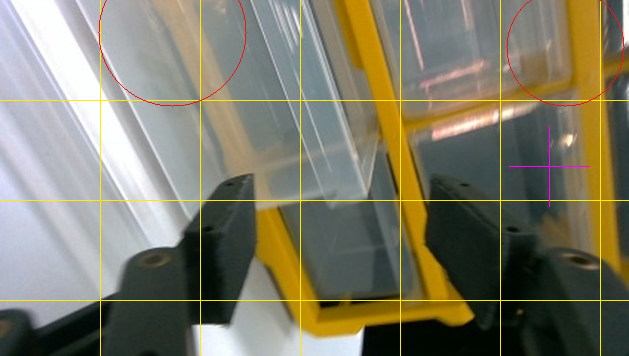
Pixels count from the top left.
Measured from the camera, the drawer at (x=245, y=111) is 200 millimeters away.
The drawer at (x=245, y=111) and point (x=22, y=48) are 105 millimeters apart.
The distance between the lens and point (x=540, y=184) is 181 millimeters.
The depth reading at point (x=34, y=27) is 122 millimeters.
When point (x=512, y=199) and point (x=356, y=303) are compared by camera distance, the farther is point (x=356, y=303).
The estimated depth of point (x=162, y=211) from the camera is 158 millimeters.
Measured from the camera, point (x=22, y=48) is 116 millimeters away.
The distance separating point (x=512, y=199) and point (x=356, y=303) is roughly 128 millimeters.
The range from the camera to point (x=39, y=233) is 106 millimeters.
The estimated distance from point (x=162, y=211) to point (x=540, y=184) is 205 millimeters.
